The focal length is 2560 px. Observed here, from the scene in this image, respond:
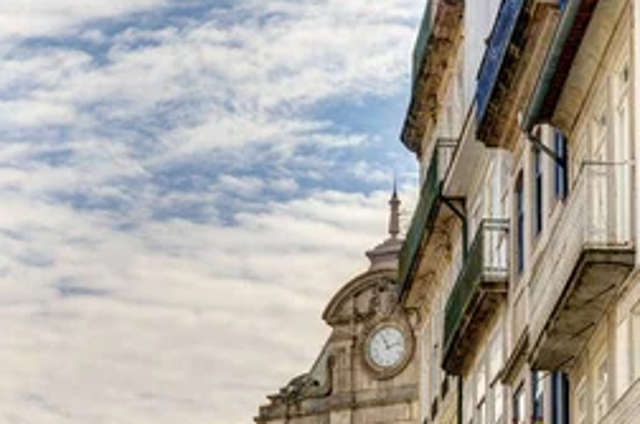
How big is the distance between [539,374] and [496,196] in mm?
5423

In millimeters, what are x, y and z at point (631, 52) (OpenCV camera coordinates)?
(3102, -1594, 25588)

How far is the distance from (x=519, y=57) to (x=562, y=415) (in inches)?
185

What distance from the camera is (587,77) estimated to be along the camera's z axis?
2777 cm

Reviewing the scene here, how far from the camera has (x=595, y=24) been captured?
26602mm

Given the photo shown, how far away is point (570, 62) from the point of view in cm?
2772

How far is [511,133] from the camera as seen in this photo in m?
33.7

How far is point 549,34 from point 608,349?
17.2ft

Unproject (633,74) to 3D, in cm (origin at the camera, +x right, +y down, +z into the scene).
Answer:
(310, -136, 2538)

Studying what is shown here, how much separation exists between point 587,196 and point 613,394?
219 cm

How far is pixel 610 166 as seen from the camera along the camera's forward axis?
25.6m

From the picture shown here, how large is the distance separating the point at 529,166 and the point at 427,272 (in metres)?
13.2

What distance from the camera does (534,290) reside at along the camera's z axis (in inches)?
1135

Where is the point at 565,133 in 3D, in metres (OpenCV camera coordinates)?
(2.83, -0.91, 29.60)

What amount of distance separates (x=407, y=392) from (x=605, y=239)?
140 feet

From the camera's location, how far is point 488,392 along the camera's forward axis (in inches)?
1445

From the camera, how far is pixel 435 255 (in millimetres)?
44406

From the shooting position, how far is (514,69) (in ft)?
105
